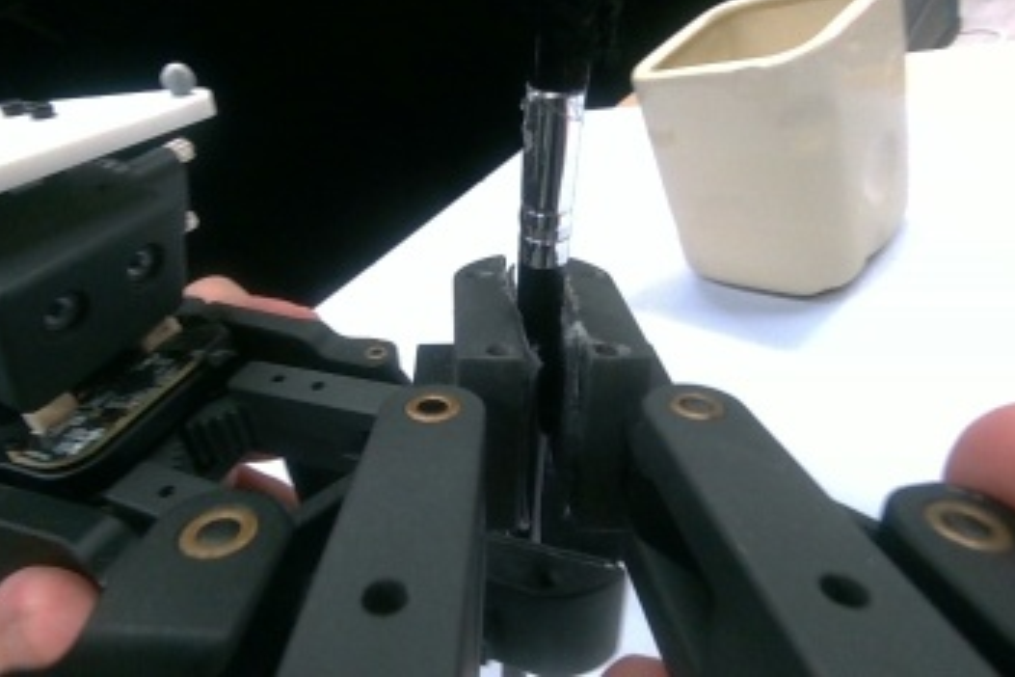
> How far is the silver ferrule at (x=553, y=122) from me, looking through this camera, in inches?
3.3 in
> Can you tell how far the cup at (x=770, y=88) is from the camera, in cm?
21.6 cm
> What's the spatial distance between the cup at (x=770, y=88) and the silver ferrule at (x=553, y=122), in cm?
16.9 cm
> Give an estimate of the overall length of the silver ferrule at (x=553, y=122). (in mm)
25 mm
